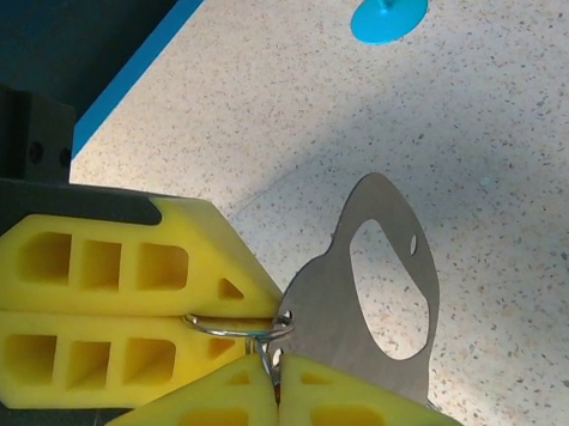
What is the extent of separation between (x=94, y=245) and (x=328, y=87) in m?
0.377

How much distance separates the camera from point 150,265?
0.100 m

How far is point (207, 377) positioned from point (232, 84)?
0.466m

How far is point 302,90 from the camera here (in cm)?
45.8

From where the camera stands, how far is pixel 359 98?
41.9 cm

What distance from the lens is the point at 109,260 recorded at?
0.099 m

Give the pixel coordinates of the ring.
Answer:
(230, 326)

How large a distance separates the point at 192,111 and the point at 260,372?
1.552 ft

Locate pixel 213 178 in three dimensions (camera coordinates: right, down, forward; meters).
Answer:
(-0.069, -0.034, 0.458)

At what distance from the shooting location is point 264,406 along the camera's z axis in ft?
0.232

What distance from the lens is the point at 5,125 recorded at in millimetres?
124

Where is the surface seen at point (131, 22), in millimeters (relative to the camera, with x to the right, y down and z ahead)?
(-215, -267, 644)

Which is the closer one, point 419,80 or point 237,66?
point 419,80

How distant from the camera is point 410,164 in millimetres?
365

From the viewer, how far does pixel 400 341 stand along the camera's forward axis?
1.012 ft

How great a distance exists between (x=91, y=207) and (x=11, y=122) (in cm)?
5.4

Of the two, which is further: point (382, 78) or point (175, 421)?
point (382, 78)

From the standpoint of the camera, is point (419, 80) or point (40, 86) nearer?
point (419, 80)
